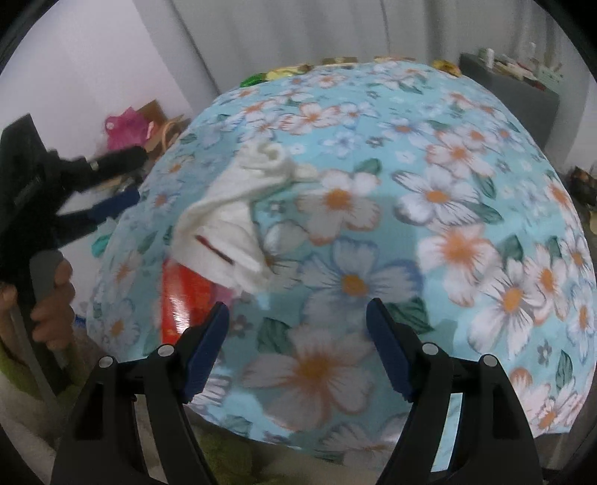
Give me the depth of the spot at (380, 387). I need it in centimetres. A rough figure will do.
about 9 cm
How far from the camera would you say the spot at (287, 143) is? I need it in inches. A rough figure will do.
about 9 in
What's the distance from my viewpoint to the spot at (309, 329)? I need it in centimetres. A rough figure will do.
about 12 cm
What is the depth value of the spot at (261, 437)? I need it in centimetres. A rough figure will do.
about 10 cm
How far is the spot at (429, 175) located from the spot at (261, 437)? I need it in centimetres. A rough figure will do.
about 22 cm
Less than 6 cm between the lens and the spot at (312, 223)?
no
